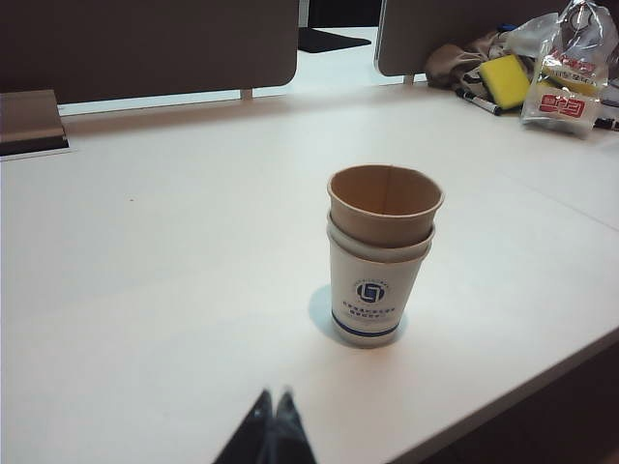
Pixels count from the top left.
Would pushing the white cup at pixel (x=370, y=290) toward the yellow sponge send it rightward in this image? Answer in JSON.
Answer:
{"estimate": "yes"}
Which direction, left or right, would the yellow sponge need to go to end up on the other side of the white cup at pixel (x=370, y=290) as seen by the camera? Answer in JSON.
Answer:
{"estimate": "left"}
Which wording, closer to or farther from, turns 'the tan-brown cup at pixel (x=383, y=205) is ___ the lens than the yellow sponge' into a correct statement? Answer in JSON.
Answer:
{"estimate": "closer to"}
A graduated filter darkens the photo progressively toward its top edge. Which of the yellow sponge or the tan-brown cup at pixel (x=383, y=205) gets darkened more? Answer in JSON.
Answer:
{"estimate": "the yellow sponge"}
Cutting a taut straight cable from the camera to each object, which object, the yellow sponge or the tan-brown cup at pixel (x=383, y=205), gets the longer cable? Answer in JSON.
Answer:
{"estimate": "the yellow sponge"}
